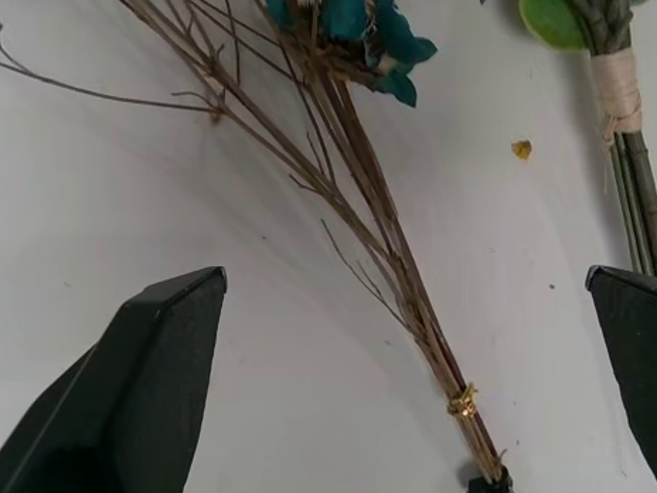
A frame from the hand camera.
Depth to the point at 340,155, please. Report lengths in millimeters. Tell me briefly.
It's about 173 mm away.
Let me know the depth of the point at 523,456. Report lengths in millimeters. Tell me briefly.
Estimated at 191 mm.
How far away does the point at 121,13 sit from the point where this was shot? Report lengths in millimeters. Tell me briefly.
I'd say 165 mm.
